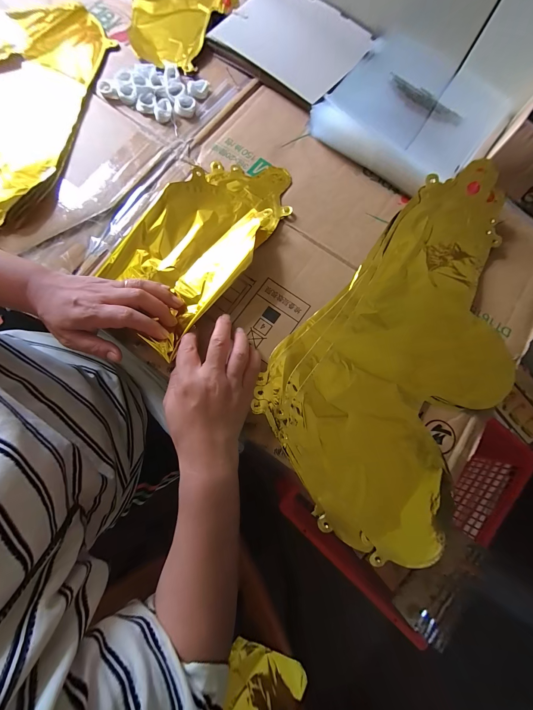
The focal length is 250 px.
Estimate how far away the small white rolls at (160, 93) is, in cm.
36.0
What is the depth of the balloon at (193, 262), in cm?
31.9
